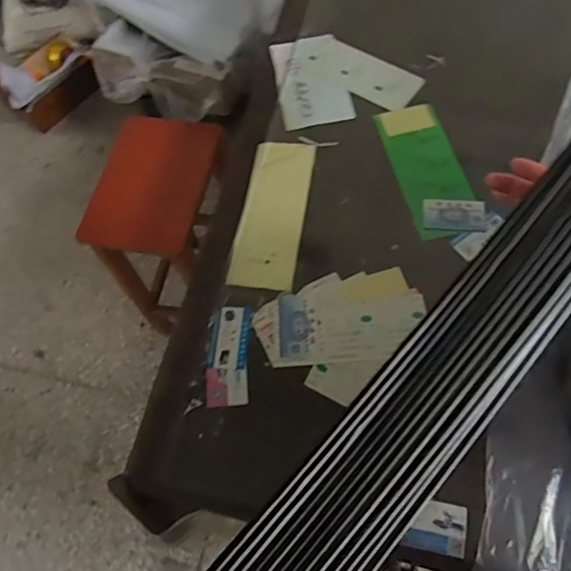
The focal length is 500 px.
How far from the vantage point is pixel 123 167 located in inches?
40.02

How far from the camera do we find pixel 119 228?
3.311ft

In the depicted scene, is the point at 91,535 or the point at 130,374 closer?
the point at 91,535

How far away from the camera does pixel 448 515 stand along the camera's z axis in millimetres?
576

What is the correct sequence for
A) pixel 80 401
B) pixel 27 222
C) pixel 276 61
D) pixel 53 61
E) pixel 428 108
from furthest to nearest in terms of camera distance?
pixel 53 61
pixel 27 222
pixel 80 401
pixel 276 61
pixel 428 108

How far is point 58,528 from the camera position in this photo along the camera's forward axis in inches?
53.47

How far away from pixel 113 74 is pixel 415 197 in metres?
1.274

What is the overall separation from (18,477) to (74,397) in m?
0.261

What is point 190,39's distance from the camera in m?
1.553

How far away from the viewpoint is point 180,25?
1522 mm

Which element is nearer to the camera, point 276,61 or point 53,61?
point 276,61

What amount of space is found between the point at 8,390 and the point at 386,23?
1.516 metres

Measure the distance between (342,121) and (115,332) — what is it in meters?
1.101

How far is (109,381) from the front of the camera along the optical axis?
1524 millimetres

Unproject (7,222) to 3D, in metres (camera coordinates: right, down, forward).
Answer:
(-1.072, -0.245, 1.914)

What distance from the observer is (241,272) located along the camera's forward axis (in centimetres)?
73.3

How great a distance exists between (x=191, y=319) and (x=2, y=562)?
1126mm

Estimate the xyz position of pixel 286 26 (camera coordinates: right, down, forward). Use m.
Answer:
(0.002, -0.592, 1.133)

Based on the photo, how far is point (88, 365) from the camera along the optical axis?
1.567 m

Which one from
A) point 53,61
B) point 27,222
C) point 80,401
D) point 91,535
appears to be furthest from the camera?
point 53,61

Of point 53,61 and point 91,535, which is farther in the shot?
point 53,61

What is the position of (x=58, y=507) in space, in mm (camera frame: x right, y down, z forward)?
(-634, 620, 1384)

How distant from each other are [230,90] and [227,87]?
15 mm
